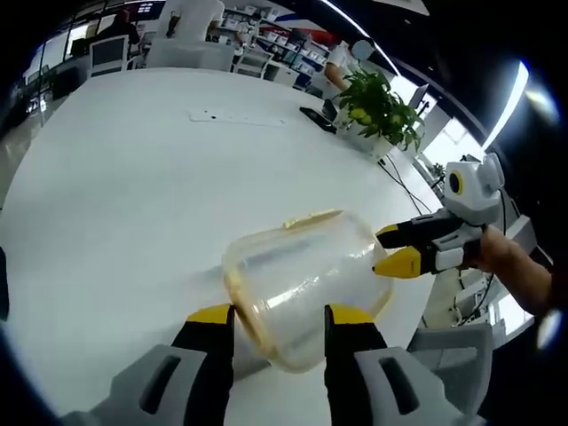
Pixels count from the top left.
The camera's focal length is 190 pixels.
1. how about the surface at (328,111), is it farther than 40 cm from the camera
Yes.
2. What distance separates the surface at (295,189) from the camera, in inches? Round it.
~12 in.
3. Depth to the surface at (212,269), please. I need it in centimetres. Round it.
~18 cm.
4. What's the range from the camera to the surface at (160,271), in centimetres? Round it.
~15 cm.
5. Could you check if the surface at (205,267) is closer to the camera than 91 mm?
No.
